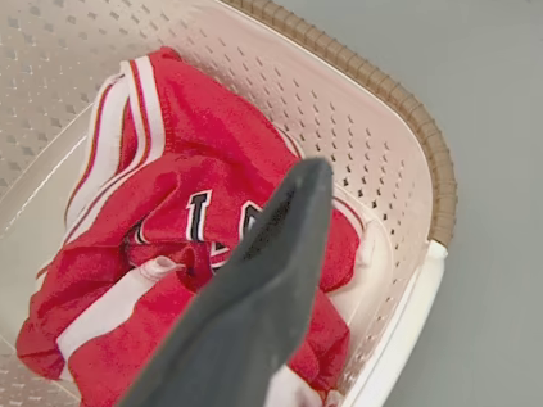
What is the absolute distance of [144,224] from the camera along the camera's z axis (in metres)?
0.39

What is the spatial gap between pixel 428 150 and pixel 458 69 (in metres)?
0.19

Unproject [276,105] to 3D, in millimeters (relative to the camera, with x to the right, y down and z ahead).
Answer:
(3, -58, 380)

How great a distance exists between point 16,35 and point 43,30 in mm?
15

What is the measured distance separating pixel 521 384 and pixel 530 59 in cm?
23.6

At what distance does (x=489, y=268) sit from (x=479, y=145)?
89 millimetres

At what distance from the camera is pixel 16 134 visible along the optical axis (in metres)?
0.46

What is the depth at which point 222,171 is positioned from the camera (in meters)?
0.39

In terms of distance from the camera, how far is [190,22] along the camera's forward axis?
1.241ft

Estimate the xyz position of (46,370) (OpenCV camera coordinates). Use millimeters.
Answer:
(-121, 91, 403)

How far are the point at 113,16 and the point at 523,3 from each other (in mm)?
296

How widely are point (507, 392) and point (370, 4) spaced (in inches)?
11.76

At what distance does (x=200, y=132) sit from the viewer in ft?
1.30

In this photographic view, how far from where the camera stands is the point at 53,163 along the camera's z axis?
471 millimetres

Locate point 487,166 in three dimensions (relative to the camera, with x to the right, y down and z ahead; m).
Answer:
(0.148, -0.025, 0.425)

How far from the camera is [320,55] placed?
31.1 cm

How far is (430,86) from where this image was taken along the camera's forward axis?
0.45 metres

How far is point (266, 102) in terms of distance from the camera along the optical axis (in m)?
0.39
